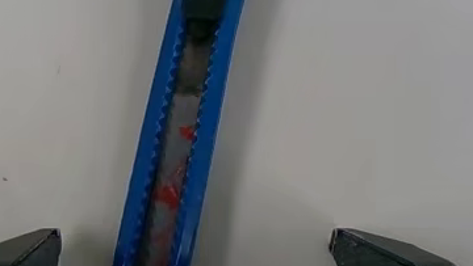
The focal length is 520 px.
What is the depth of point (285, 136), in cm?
10.4
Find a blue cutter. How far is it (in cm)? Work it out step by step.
Pixel: (178, 156)
Edges: (138, 144), (211, 160)
Span in pixels = √((211 − 138)² + (160 − 144)²) = 75 px
Physical span ≈ 1.5 cm
Depth = focal length × physical span / span in pixels = 520 × 1.5 / 75 = 10.4 cm
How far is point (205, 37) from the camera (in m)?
0.104
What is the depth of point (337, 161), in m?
0.103
